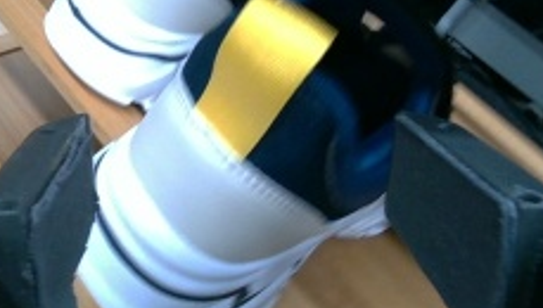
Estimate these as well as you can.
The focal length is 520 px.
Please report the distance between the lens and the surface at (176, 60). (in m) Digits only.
0.222
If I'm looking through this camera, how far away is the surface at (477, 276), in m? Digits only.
0.080
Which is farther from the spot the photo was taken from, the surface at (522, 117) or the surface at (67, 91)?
surface at (522, 117)
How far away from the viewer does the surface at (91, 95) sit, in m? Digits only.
0.222
